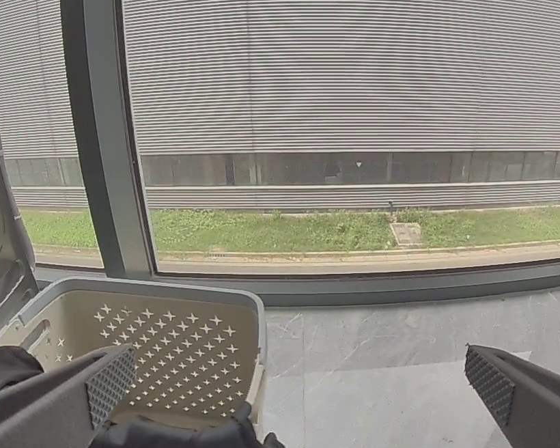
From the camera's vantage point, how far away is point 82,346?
23.77 inches

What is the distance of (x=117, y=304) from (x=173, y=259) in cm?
50.0

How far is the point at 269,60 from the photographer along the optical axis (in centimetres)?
80.6

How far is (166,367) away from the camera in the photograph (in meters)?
0.618

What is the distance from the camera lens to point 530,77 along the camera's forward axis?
792 mm

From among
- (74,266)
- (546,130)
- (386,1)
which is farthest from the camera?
(74,266)

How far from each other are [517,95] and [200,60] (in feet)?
2.826

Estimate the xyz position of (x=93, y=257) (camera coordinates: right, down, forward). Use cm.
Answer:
(-59.6, 12.0, 107.2)

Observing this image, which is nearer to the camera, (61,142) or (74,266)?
(61,142)

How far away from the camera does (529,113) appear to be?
837 mm

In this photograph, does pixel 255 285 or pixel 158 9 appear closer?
pixel 158 9

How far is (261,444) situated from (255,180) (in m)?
0.682

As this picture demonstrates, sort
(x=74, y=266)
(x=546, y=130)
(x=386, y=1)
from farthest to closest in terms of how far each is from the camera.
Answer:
(x=74, y=266) > (x=546, y=130) > (x=386, y=1)

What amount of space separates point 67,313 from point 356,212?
0.740 m

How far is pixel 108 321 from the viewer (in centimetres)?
58.7

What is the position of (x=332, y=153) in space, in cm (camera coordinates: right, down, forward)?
(13.7, -18.4, 91.0)

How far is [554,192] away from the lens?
0.944 metres

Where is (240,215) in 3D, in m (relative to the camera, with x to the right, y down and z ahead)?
(-0.110, -0.023, 0.995)

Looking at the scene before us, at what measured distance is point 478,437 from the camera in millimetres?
618

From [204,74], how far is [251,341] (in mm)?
635

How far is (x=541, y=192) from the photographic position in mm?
944

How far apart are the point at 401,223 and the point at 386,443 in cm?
58.2
